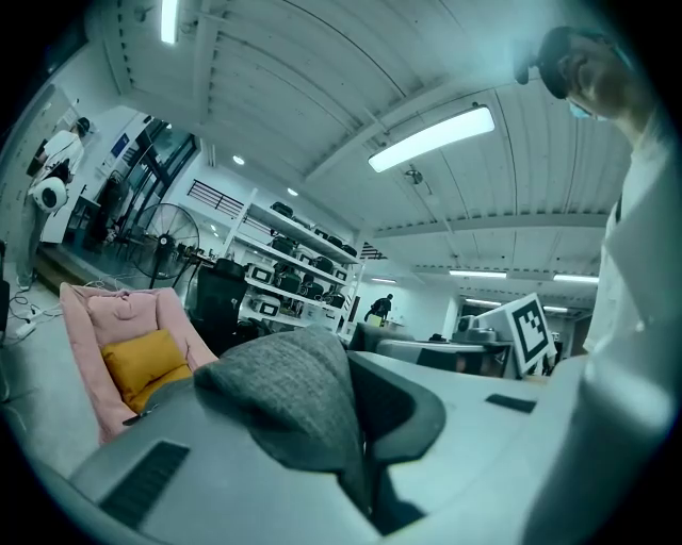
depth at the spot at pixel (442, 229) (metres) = 2.40
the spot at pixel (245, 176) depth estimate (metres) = 6.04
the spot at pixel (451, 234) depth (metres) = 2.30
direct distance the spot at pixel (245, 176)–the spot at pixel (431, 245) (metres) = 7.83
